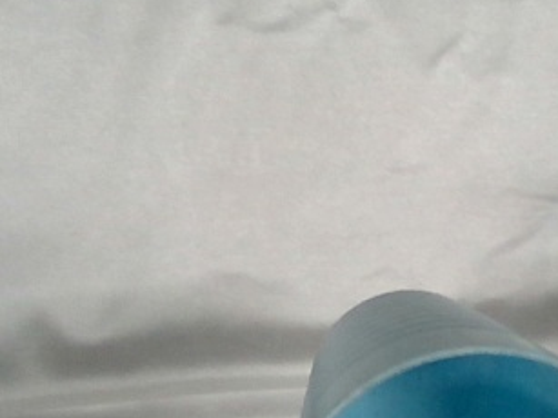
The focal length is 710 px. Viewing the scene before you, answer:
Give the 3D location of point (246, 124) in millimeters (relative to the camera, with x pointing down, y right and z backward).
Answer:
(-45, -17, -382)

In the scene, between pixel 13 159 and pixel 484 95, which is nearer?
pixel 484 95

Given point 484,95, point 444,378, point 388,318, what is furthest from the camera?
point 484,95

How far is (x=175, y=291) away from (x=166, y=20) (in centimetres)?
14.5

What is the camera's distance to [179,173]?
0.39 m

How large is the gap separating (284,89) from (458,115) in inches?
3.71

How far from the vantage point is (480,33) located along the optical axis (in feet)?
1.21

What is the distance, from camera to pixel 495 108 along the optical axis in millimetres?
369

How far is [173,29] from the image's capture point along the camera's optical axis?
1.257 feet

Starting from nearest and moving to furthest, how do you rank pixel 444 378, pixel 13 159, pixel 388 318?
1. pixel 388 318
2. pixel 444 378
3. pixel 13 159

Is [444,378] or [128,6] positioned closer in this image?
[444,378]

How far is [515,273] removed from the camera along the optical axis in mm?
370

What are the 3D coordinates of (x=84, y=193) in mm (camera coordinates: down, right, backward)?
(-8, -104, -391)

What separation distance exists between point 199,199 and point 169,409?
0.12 m

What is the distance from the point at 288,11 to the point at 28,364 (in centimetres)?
23.6

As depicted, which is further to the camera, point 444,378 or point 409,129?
point 409,129

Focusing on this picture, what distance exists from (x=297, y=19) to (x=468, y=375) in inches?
8.96

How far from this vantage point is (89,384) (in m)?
0.39

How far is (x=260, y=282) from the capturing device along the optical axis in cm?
38.3

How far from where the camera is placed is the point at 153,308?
387mm

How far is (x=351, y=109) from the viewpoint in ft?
1.24

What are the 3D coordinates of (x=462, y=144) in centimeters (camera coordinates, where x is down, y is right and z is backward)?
(-3.4, 9.8, -37.1)

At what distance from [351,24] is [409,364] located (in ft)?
0.88
